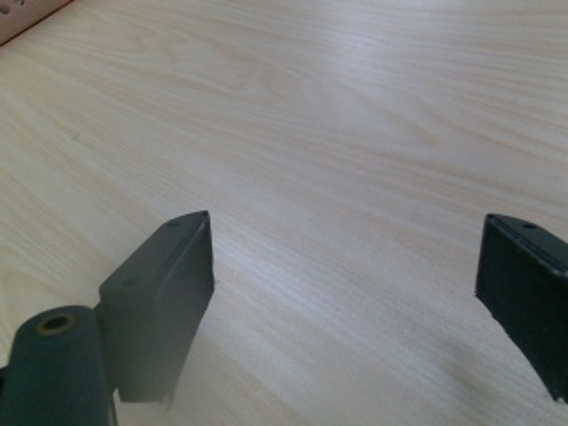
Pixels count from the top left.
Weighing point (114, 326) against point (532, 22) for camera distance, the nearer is point (114, 326).
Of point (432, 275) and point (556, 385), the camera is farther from point (432, 275).
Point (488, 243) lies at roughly 92 mm from the camera.
